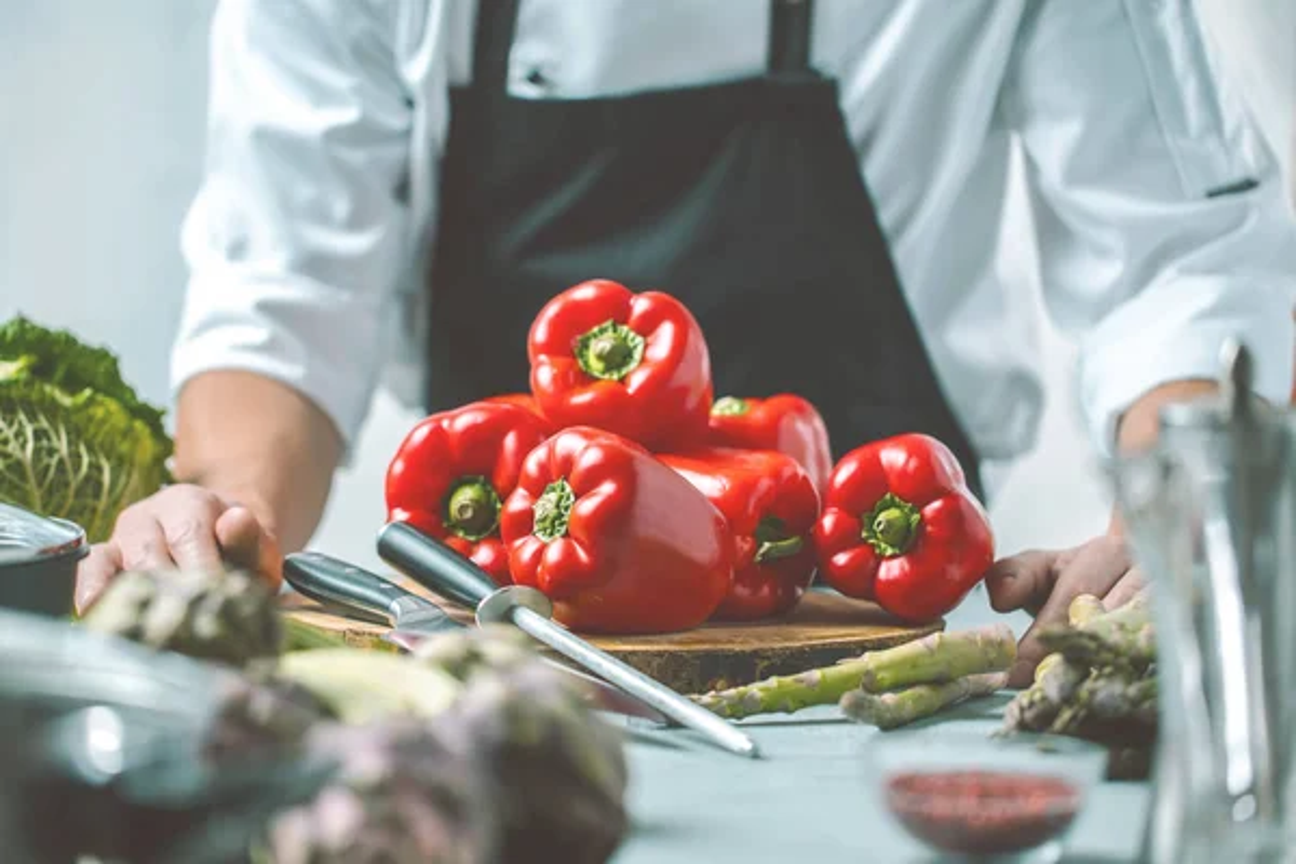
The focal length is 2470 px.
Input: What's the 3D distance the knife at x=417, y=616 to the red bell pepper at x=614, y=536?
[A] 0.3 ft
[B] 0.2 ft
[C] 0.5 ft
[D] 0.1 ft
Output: [C]
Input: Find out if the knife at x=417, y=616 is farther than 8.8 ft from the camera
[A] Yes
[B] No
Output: [B]
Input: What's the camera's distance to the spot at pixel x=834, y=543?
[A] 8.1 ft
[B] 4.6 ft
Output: [B]
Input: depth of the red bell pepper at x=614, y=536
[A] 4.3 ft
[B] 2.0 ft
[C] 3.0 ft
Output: [A]
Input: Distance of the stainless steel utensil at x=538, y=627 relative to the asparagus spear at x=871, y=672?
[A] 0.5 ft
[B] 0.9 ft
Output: [A]
